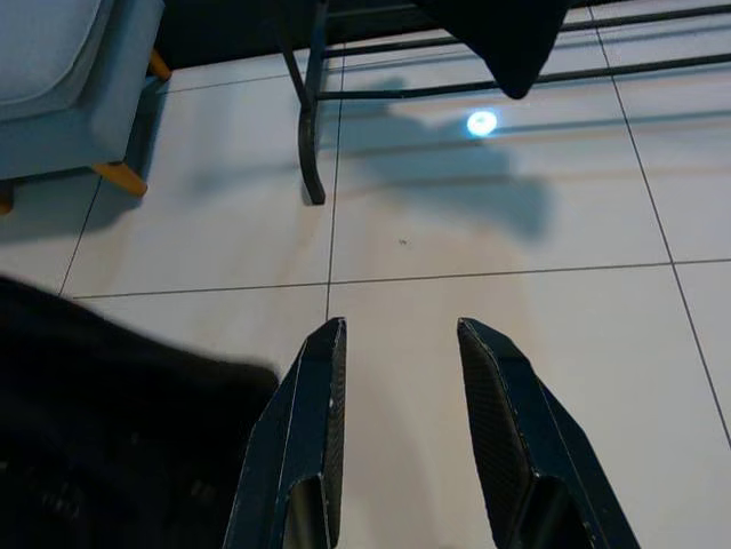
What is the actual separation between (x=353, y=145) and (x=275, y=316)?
1.335 ft

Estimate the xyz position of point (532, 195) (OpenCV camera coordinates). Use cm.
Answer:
(31.8, -14.1, 86.9)

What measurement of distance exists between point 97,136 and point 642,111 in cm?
103.2

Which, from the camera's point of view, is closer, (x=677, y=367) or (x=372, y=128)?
(x=677, y=367)

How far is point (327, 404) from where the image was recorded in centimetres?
7.9

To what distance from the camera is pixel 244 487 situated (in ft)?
0.222

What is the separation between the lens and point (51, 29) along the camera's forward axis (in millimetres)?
725

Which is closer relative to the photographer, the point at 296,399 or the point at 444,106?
the point at 296,399

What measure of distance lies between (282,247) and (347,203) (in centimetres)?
15.9

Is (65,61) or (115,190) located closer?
(65,61)

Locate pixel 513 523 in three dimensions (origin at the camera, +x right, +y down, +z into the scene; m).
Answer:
(0.024, 0.041, 0.074)

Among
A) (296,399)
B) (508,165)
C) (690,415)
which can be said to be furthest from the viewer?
(508,165)

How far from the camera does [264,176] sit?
1006 millimetres

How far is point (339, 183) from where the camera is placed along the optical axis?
0.962 m

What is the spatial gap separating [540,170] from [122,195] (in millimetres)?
911

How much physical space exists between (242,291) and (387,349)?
0.306 meters

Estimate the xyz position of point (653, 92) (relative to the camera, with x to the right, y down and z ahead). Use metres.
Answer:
(0.577, -0.354, 0.914)

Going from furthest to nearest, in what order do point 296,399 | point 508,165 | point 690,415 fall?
point 508,165
point 690,415
point 296,399

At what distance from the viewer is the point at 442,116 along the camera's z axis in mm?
989

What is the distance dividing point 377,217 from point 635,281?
0.467 metres

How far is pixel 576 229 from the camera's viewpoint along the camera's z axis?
82.6 cm

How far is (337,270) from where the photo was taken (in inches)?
34.46

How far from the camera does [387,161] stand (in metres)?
0.963
